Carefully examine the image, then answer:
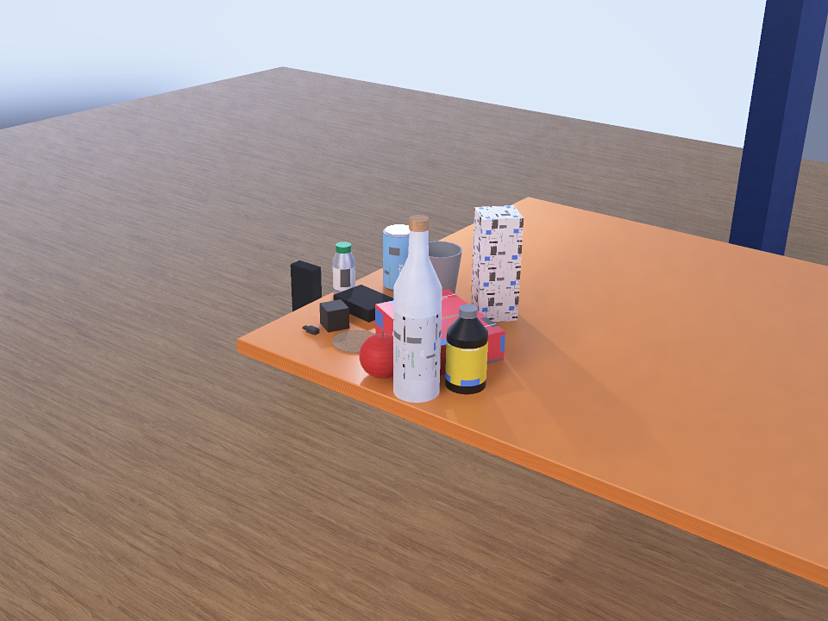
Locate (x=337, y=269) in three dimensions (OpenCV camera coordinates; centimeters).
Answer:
(-14.9, -8.0, 194.9)

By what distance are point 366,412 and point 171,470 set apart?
625 millimetres

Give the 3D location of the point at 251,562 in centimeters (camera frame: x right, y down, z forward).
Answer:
(-39.7, 61.6, 243.9)

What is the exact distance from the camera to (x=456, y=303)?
1826 mm

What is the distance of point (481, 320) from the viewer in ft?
5.78

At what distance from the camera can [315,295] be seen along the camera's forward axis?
3412mm

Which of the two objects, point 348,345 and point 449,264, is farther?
point 449,264

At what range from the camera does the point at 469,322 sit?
1.60 meters

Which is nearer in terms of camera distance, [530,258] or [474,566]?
[530,258]

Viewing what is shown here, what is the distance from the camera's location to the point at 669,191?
5.11 m

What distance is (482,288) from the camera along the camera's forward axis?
1852mm

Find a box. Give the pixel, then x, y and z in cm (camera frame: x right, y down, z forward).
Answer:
[362, 301], at (-9.8, -1.7, 190.3)

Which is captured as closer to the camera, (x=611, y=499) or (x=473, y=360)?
(x=611, y=499)

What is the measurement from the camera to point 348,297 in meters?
1.92

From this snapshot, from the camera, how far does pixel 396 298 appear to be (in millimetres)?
1555

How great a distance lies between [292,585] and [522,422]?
3.421 ft

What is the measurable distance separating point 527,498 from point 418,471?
0.32 metres

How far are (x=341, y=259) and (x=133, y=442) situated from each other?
128.6 centimetres
